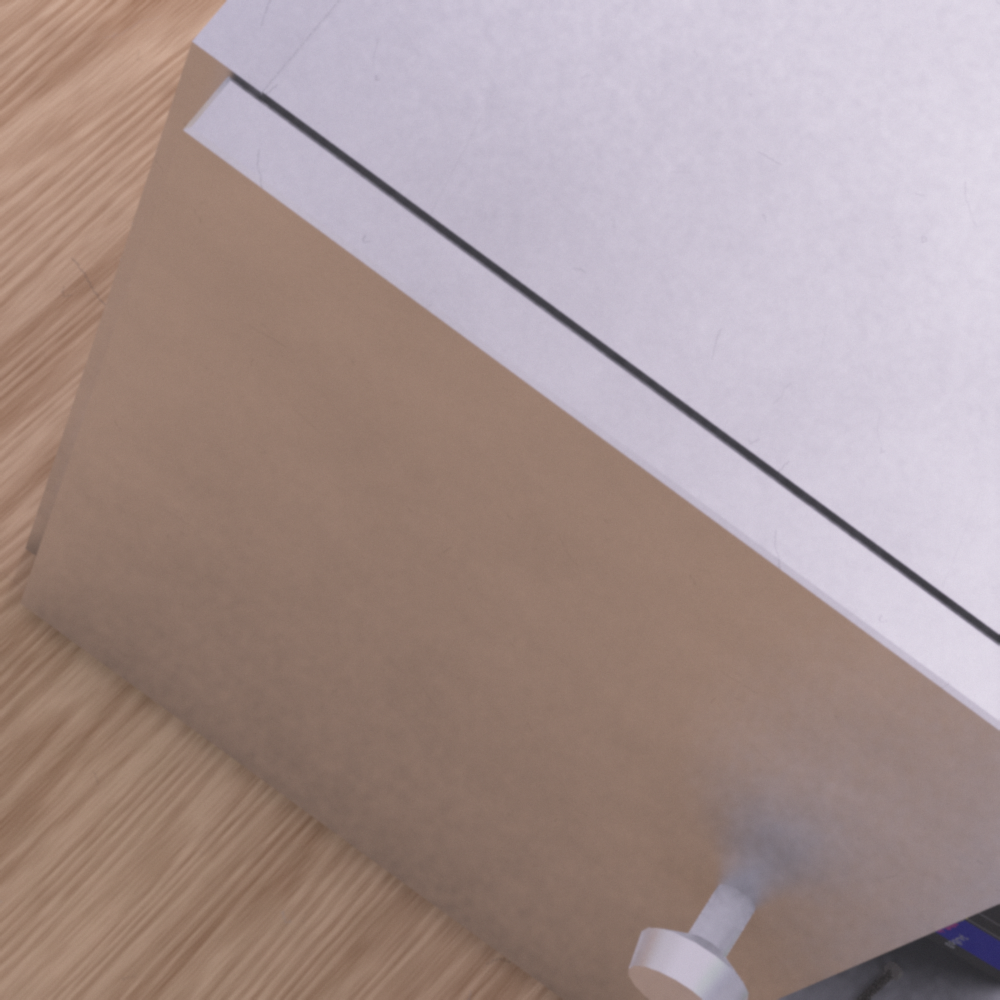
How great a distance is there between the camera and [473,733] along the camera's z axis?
2.090 feet

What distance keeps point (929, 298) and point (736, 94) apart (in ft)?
0.173

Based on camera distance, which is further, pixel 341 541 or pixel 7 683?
pixel 7 683

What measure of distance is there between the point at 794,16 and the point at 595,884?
0.239 m

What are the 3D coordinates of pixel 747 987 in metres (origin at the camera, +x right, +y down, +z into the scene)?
(0.060, 0.118, 0.667)

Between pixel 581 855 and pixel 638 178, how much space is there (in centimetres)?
21.3

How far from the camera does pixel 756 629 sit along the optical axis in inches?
20.14

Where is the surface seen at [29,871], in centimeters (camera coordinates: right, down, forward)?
(-12.6, 9.9, 73.5)

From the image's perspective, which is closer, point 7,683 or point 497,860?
point 497,860

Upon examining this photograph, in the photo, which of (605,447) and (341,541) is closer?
(605,447)

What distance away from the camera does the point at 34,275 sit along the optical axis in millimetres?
790

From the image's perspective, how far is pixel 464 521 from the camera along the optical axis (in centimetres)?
54.7

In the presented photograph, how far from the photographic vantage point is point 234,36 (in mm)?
491

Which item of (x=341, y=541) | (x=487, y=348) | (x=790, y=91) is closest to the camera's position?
(x=487, y=348)

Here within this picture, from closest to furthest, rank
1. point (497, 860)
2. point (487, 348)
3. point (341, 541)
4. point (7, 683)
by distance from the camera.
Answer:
point (487, 348) < point (341, 541) < point (497, 860) < point (7, 683)

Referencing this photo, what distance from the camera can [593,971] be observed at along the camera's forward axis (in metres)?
0.725

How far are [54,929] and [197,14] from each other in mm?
280

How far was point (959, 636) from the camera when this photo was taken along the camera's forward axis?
0.491 metres

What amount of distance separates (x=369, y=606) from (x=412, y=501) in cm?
6.3

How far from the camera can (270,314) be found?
0.523 m

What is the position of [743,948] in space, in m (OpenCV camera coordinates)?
(0.057, 0.106, 0.648)

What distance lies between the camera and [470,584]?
22.45 inches

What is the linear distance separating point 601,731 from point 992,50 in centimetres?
16.7
